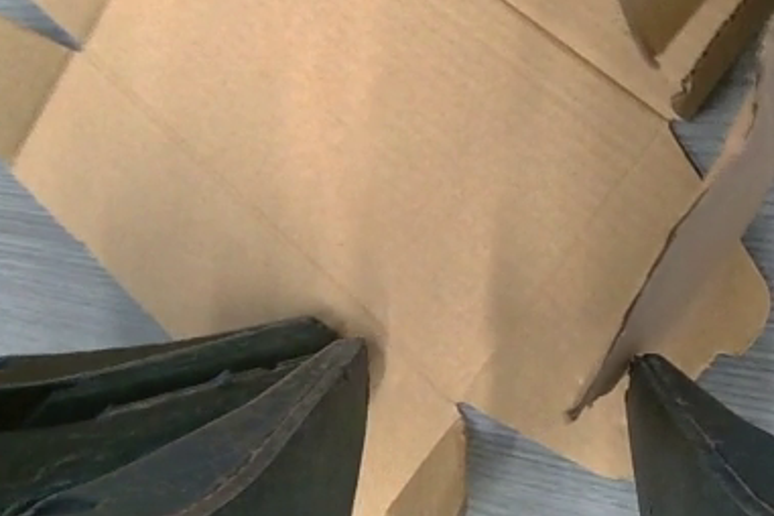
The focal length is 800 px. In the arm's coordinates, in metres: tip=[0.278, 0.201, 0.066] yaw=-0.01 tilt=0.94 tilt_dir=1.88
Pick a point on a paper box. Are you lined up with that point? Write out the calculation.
Paper box: at (395, 29)
Going straight down, the gripper lands at: (580, 344)
Offset right in the picture ≈ -0.051 m
Offset up in the picture ≈ 0.082 m
Picture right, in the arm's axes = (cos(yaw), sin(yaw)) = (cos(-0.01), sin(-0.01)) = (1.000, -0.010)
Picture up, in the arm's axes = (-sin(yaw), cos(yaw)) = (0.010, 1.000)
Move = offset right × picture right + offset up × picture up = -0.051 × (1.000, -0.010) + 0.082 × (0.010, 1.000) = (-0.050, 0.083) m
New position = tip + move = (0.278, 0.201) + (-0.050, 0.083) = (0.228, 0.284) m
Distance to move = √((-0.050)² + 0.083²) = 0.097 m
Lined up (within 0.02 m)? 0.097 ≥ 0.02, so no
